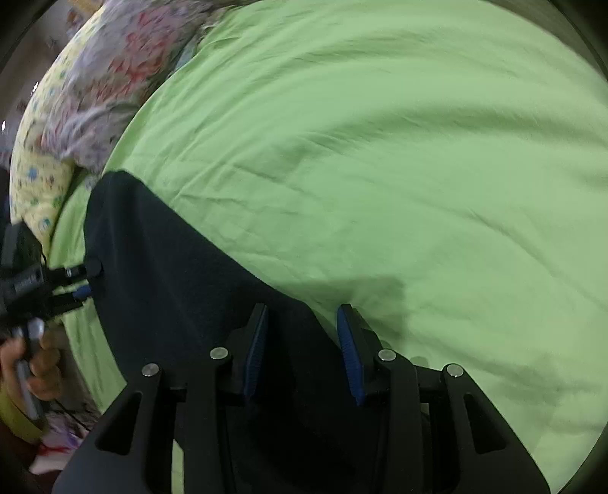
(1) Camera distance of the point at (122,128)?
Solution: approx. 26.4 centimetres
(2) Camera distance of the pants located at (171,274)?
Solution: approx. 12.9 centimetres
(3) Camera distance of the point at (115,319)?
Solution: approx. 13.8 centimetres
